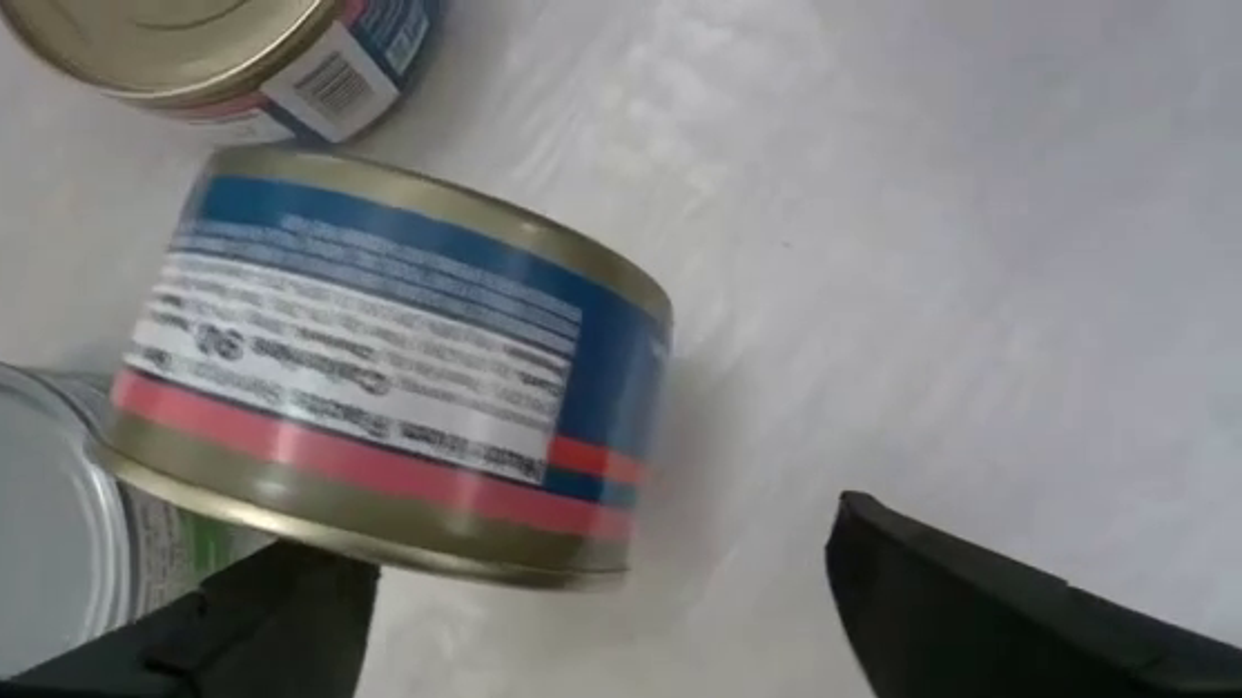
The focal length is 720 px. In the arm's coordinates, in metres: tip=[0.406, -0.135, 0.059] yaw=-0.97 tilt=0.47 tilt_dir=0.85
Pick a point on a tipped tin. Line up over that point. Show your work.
Tipped tin: pixel (400, 369)
Going straight down, the gripper lands at: (601, 534)
Offset right in the image ~ -0.020 m
Offset up in the image ~ 0.020 m
Image right, in the arm's axes = (cos(yaw), sin(yaw)) = (cos(-0.97), sin(-0.97)) = (0.565, -0.825)
Image up, in the arm's axes = (-sin(yaw), cos(yaw)) = (0.825, 0.565)
Move = offset right * image right + offset up * image up = -0.020 * (0.565, -0.825) + 0.020 * (0.825, 0.565) = (0.005, 0.028) m
New position = tip + move = (0.406, -0.135) + (0.005, 0.028) = (0.411, -0.107) m
Length of the move = sqrt(0.005**2 + 0.028**2) = 0.028 m
Lined up already (within 0.02 m)? 0.028 >= 0.02, so no
